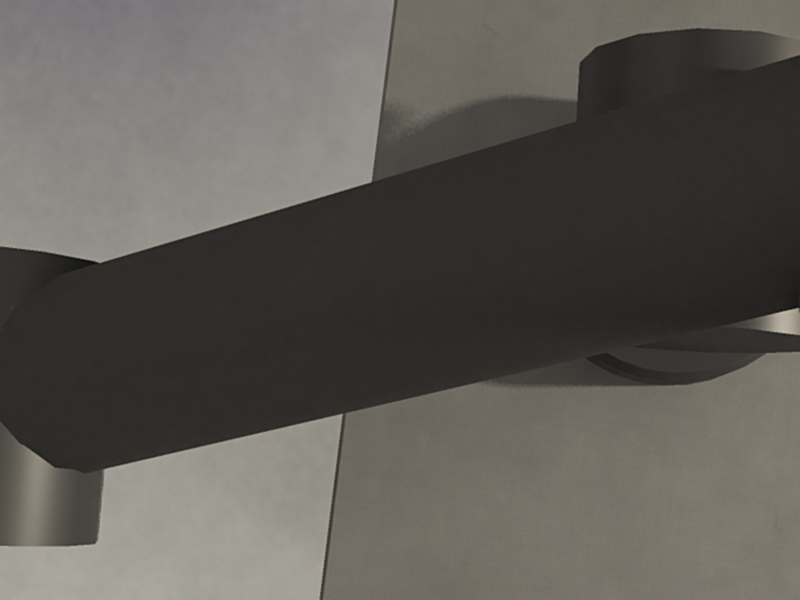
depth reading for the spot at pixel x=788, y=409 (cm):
64
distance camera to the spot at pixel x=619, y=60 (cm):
53
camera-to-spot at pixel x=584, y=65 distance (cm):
55
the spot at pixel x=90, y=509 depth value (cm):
54
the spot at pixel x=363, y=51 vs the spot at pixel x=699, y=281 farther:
spot at pixel x=363, y=51
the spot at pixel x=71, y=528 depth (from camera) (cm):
53
